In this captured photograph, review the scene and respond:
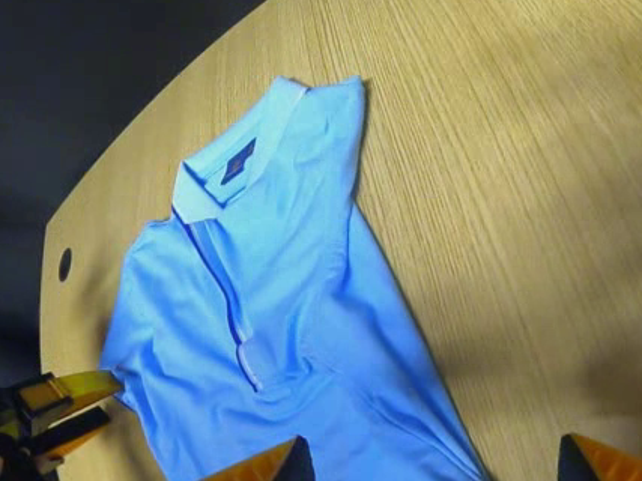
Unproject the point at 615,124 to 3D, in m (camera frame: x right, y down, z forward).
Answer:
(0.138, -0.065, 0.192)

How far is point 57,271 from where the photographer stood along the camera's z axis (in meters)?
0.67

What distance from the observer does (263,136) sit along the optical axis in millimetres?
347

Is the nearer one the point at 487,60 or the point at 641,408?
the point at 641,408

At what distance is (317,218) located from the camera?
0.29 metres

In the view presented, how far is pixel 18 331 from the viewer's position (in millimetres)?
724

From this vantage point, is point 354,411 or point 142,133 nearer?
point 354,411

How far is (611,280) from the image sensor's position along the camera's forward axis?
17.7 centimetres

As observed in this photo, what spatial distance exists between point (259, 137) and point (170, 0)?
0.790 feet

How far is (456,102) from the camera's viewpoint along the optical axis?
0.26m

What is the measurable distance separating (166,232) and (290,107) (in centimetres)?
17.7

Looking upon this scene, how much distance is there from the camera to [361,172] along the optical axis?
294mm

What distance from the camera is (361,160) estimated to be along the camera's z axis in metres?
0.30

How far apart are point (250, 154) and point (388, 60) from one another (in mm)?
133

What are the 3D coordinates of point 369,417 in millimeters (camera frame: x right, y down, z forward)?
(21, 101, 228)

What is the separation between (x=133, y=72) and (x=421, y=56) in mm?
385

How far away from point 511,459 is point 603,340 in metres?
0.07

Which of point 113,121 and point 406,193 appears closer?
point 406,193

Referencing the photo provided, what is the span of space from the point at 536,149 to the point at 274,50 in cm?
29.0

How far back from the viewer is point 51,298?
66.6 cm

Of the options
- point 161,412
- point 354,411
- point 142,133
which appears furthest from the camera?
point 142,133

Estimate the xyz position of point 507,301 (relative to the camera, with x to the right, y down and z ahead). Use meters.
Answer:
(0.085, 0.032, 0.208)

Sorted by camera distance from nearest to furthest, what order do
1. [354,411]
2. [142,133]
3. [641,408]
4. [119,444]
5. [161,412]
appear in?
[641,408] → [354,411] → [161,412] → [119,444] → [142,133]
